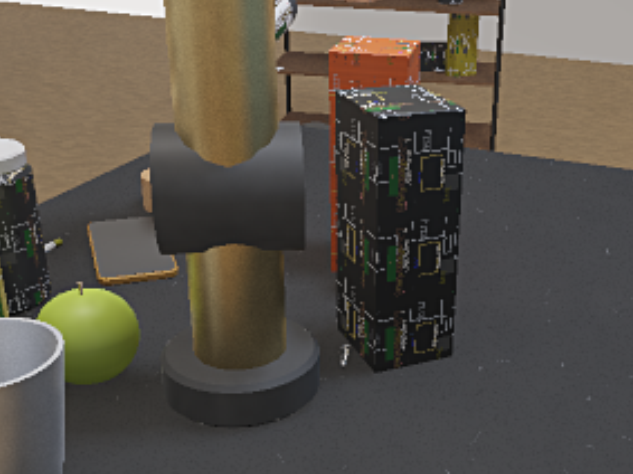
Q1. What's the distance to the spot at pixel (421, 396) from the camera position?
A1. 0.673m

Q2. Check: the phone near (128, 251) nearer than 0.7m to camera? Reply YES or NO.
A2. NO

Q3. What's the depth to the spot at pixel (269, 271)?
A3. 0.632m

Q4. The spot at pixel (278, 410) is how far from the camera?
A4. 0.643m

Q5. In this picture, how far from the camera is the spot at pixel (200, 267)?
A5. 0.627m

Q6. From the spot at pixel (448, 222), how far is the phone near (128, 251)?
A6. 0.368m

